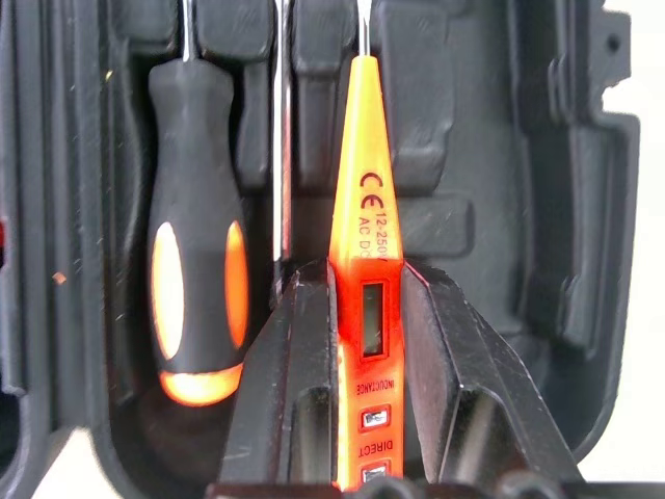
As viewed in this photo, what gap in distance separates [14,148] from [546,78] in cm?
13.5

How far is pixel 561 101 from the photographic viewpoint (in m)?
0.114

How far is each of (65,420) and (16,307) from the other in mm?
26

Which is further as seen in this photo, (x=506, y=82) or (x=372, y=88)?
(x=506, y=82)

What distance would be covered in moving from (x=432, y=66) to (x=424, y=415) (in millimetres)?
84

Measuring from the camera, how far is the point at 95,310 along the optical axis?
86 mm

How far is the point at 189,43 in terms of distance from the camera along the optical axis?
96 mm

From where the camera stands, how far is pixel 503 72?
125 millimetres

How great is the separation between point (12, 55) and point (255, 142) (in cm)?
5.1

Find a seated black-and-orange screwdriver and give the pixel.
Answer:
(196, 281)

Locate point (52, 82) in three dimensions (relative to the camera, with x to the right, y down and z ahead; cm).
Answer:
(-5.8, -3.5, 8.4)

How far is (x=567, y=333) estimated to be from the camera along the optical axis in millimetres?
115

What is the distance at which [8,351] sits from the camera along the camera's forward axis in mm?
82

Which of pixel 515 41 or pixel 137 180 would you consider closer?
pixel 137 180

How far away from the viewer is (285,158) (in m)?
0.102

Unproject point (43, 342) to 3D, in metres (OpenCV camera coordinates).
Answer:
(-0.060, 0.019, 0.084)

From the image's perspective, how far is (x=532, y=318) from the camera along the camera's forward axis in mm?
125
